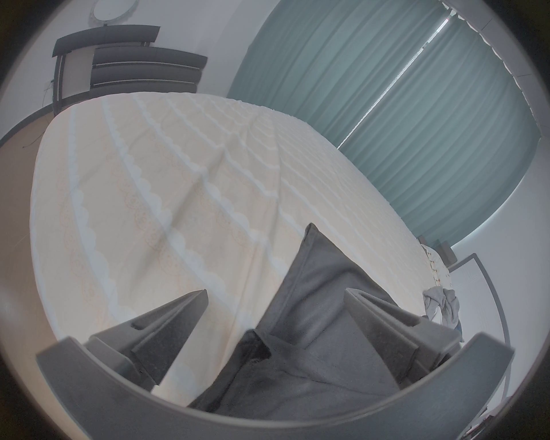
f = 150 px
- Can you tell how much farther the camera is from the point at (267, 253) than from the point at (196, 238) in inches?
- 1.3 inches.
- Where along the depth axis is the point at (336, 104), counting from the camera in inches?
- 44.5 inches.
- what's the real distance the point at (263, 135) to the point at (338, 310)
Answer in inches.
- 17.4 inches.
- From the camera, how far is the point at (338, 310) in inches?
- 6.6 inches.
